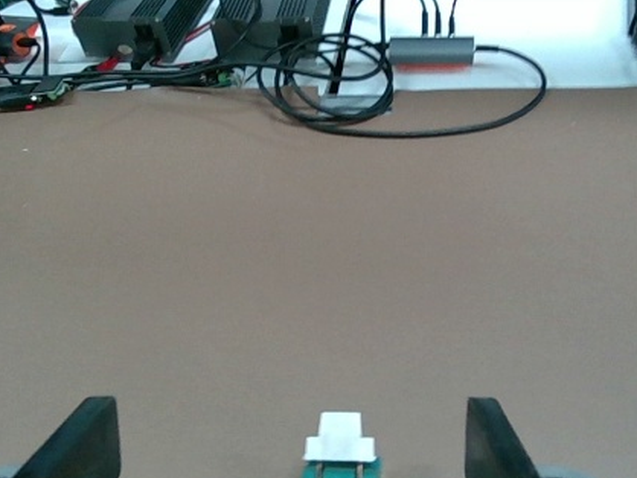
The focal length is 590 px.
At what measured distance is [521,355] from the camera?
1.342ft

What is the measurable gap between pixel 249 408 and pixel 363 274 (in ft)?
0.446

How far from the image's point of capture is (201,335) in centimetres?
45.2

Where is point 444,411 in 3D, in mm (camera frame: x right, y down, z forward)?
(83, 114, 390)

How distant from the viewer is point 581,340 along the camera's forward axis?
0.411 meters

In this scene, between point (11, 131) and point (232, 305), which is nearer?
point (232, 305)

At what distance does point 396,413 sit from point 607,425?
133 millimetres

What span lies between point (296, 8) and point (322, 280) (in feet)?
1.173

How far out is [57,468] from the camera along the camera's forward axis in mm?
122

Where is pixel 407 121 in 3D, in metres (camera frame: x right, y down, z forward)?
(0.090, -0.120, 0.590)

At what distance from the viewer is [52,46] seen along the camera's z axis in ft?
2.589

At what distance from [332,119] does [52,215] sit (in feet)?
0.931

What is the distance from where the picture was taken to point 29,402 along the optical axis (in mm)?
433

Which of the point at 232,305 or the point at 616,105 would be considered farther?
the point at 616,105

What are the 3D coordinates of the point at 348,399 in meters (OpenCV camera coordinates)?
(0.021, 0.109, 0.404)

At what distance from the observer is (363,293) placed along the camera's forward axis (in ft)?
1.511

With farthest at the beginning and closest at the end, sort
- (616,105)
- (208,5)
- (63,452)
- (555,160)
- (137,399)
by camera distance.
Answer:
(208,5) > (616,105) > (555,160) > (137,399) > (63,452)

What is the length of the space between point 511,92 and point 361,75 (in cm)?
16.3

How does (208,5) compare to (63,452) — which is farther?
(208,5)

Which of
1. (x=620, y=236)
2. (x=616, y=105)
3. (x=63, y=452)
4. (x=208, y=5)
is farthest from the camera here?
(x=208, y=5)

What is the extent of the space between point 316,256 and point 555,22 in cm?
45.3

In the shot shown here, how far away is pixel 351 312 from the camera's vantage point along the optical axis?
1.474ft

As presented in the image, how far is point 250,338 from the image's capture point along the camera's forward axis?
446mm
